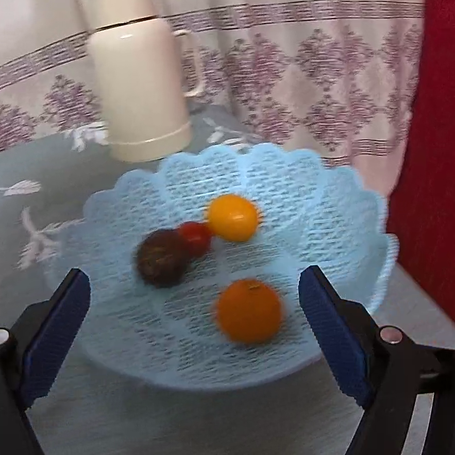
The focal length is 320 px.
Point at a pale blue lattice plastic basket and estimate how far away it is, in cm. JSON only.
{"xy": [319, 216], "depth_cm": 22.6}
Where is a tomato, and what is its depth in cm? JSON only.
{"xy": [196, 233], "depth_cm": 23.6}
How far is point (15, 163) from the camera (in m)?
0.492
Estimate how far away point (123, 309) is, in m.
0.208
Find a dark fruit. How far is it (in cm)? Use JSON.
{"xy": [164, 256], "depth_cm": 21.3}
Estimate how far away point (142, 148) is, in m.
0.412
